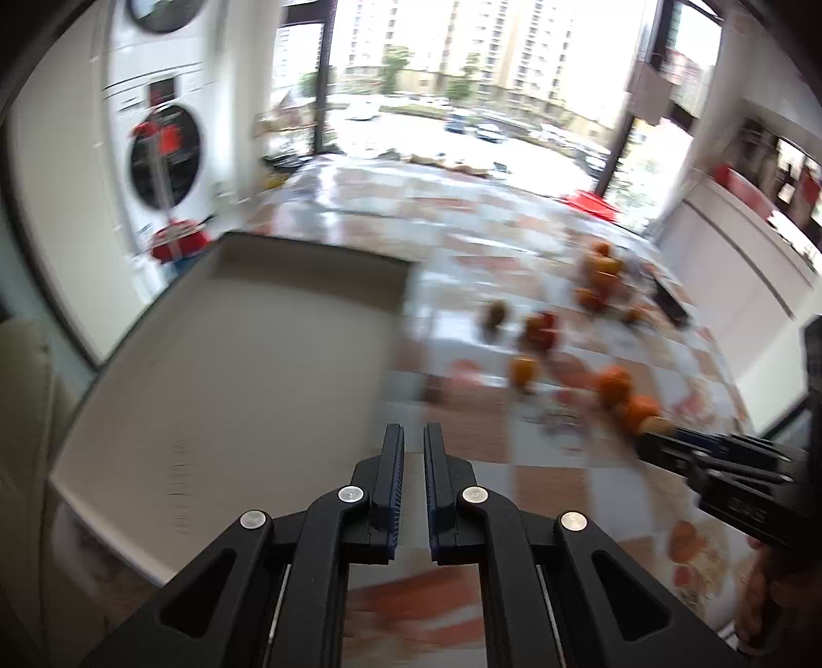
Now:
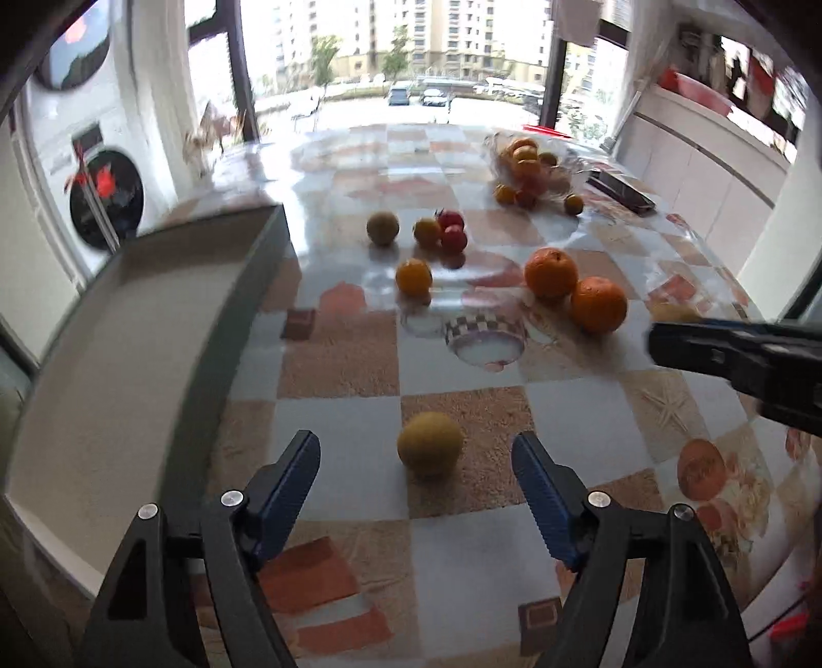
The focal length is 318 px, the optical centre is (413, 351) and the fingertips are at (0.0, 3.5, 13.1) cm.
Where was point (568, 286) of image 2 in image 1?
[625, 399]
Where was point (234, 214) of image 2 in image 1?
[367, 254]
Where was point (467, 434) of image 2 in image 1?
[552, 498]
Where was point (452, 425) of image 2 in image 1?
[543, 491]
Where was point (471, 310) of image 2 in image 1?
[556, 404]
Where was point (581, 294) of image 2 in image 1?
[636, 409]
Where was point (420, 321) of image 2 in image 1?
[523, 407]
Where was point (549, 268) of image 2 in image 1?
[617, 385]
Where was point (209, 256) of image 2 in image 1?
[322, 284]
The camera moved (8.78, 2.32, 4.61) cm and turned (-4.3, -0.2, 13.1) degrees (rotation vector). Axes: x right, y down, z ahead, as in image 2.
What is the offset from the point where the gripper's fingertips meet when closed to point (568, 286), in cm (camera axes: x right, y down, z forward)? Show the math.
Same point in image 1: (625, 399)
Lens distortion: too large to triangulate
Estimated depth ≈ 18.5 cm
Right of the camera ≈ 10.0 cm
Down from the camera ≈ -4.2 cm
Offset = (right, down, depth) − fingertips = (10.0, -4.2, 18.5) − (0.0, 3.5, 13.1) = (10.0, -7.7, 5.4) cm
Is that point where the fingertips would close? no
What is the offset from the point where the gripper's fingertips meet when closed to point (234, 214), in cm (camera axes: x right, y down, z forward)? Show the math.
Same point in image 1: (367, 254)
Lens distortion: too large to triangulate
Estimated depth ≈ 21.8 cm
Right of the camera ≈ -15.1 cm
Down from the camera ≈ -11.5 cm
Offset = (right, down, depth) − fingertips = (-15.1, -11.5, 21.8) − (0.0, 3.5, 13.1) = (-15.1, -15.0, 8.7) cm
Is that point where the fingertips would close? no
